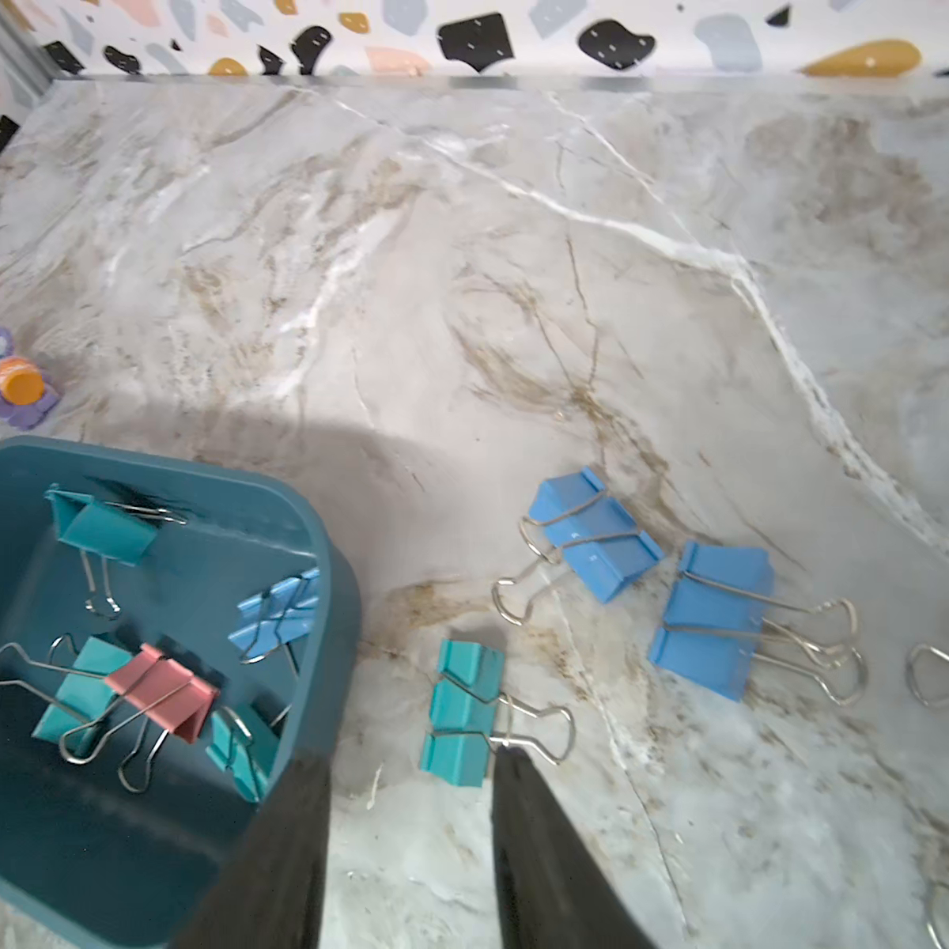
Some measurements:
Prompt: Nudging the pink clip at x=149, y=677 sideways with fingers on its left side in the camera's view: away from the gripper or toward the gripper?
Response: toward the gripper

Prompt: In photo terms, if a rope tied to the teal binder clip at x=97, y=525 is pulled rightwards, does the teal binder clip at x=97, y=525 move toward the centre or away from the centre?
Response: toward the centre

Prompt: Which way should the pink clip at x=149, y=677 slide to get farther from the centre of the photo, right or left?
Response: left

